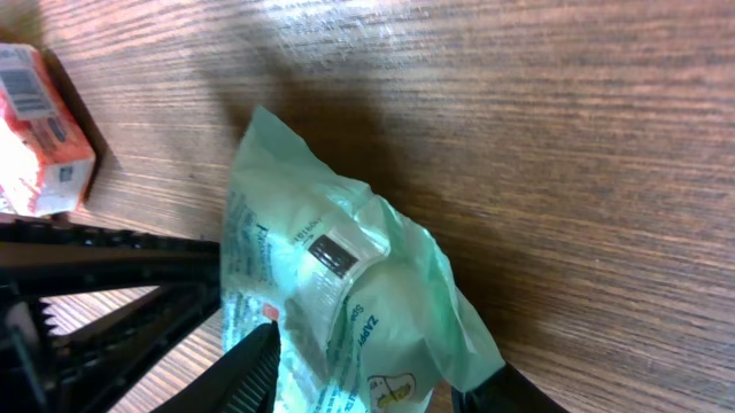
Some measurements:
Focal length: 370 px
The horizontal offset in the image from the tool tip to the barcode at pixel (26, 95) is 16.4 cm to the left.
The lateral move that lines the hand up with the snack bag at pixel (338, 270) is 0.5 cm to the left.
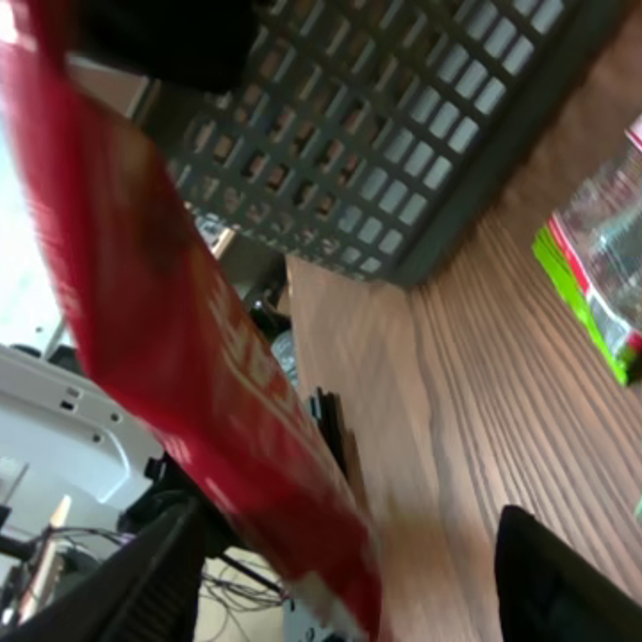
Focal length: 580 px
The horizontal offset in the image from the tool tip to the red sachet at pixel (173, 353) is 2.2 cm to the left.
